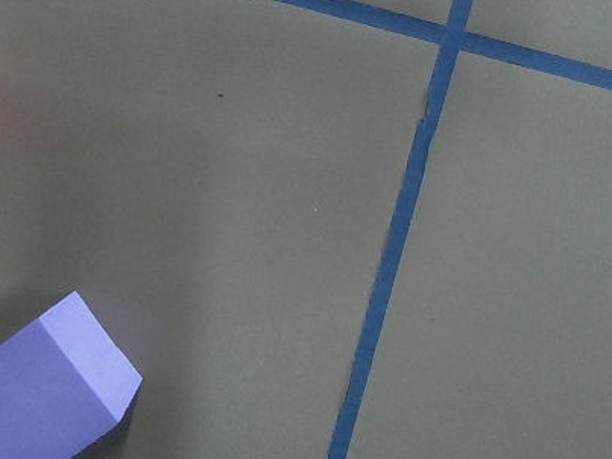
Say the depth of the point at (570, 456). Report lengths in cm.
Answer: 38.7cm
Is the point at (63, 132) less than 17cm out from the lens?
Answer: No
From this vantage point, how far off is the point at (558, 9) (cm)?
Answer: 36.1cm
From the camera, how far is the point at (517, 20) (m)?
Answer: 0.361m
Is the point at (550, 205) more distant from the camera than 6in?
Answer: Yes
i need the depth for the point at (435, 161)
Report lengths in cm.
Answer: 36.8cm
